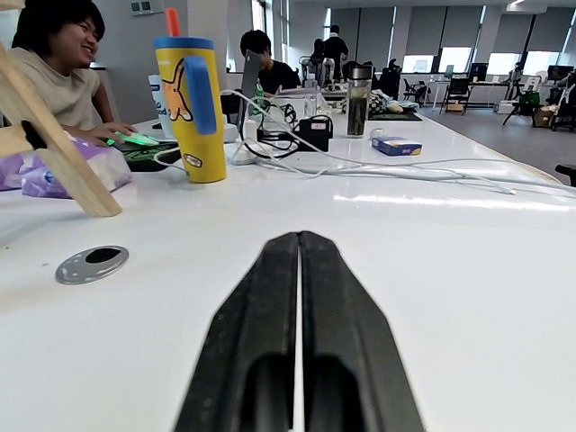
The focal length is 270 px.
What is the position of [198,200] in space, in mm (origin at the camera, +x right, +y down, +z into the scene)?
(-138, -44, 406)

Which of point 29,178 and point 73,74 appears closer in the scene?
point 29,178

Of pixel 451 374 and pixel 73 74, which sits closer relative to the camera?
pixel 451 374

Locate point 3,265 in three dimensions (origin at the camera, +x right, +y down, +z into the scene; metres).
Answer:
(-0.276, 0.035, 0.258)

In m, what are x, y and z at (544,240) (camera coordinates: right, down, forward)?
(0.273, 0.012, 0.292)

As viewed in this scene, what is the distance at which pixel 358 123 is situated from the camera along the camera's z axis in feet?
2.60

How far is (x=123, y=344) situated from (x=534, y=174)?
646 mm

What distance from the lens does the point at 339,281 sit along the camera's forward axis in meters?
0.07

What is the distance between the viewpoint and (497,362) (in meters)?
0.17

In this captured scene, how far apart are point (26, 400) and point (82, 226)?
23.5 cm

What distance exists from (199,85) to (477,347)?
409 mm

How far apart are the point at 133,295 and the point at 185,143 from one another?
0.30 m

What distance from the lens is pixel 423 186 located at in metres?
0.45

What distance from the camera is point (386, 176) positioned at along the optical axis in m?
0.49

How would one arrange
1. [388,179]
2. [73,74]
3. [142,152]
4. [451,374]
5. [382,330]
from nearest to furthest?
[382,330] → [451,374] → [388,179] → [142,152] → [73,74]

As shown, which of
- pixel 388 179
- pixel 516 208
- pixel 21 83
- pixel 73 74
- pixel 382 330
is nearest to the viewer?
pixel 382 330

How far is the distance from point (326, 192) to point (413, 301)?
9.81 inches

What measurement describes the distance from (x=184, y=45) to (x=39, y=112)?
0.671 feet

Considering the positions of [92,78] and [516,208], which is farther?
[92,78]

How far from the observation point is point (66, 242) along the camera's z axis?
0.974 feet

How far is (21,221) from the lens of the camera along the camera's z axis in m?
0.34

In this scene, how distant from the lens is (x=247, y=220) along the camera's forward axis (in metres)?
0.34

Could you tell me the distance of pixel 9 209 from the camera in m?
0.37
